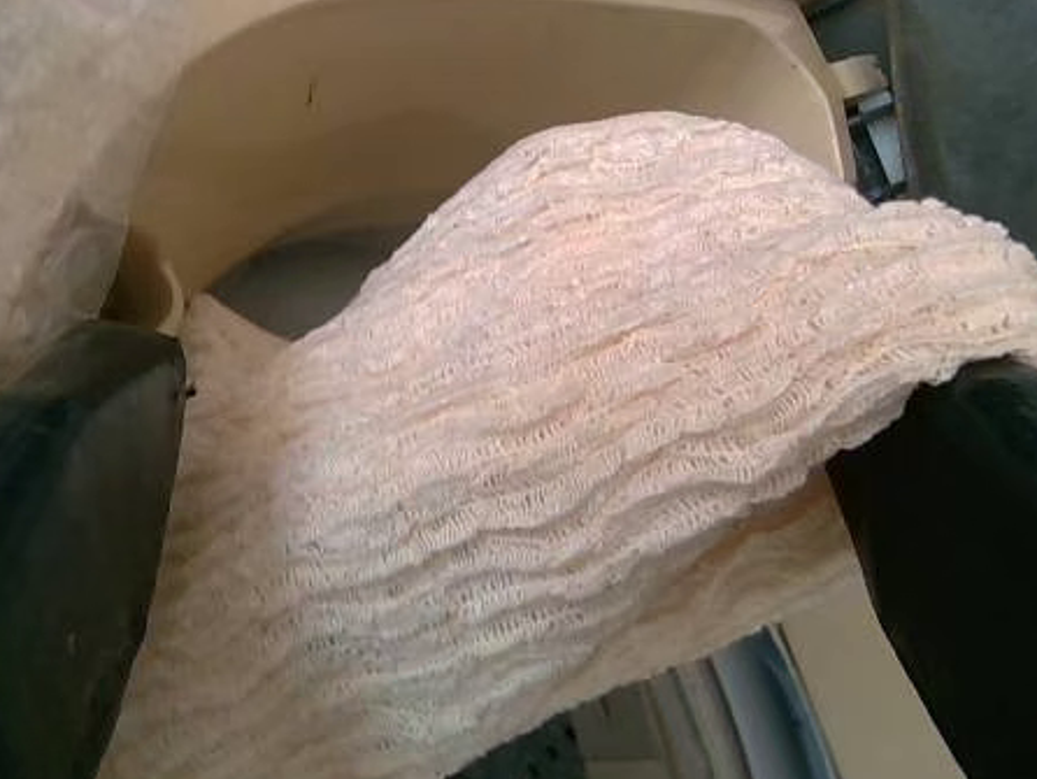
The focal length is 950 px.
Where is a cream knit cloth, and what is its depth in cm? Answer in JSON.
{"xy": [624, 429], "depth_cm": 8.2}
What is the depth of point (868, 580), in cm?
9.0
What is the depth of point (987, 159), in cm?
23.7
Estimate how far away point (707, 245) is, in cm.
8.9
